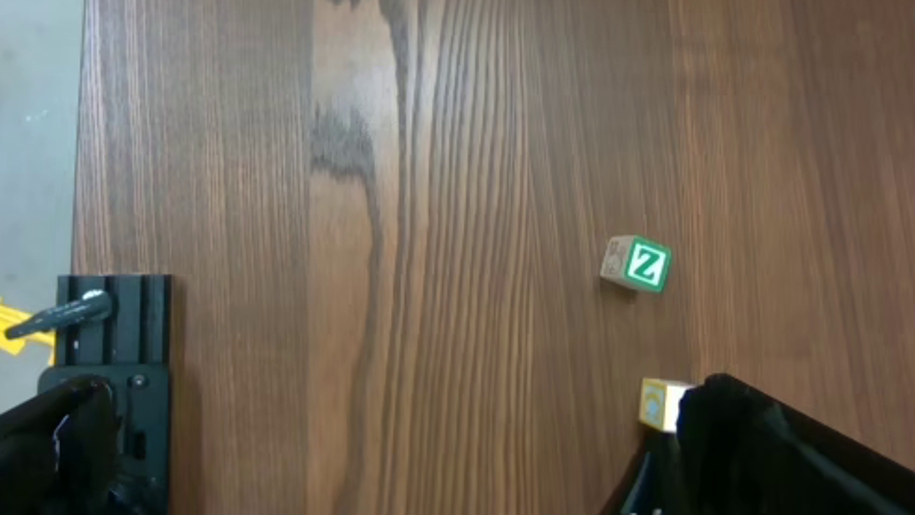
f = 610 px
Which side of the frame should the arm head for if it wants to avoid the green-faced cube at [636, 264]: left or right?
=> left
A curtain is lowered over the photo from its top edge. Which of the pale whitish block at [660, 396] or the green-faced cube at [636, 264] gets covered first?
=> the green-faced cube
Scanning sideways across the image, starting from which edge, left or right, would the green-faced cube at [636, 264] turn up later?
=> left
Bucketing x into two bins where bin 0 is the left half, which does the pale whitish block at [660, 396] fall in, column 0 or column 1?
=> column 1
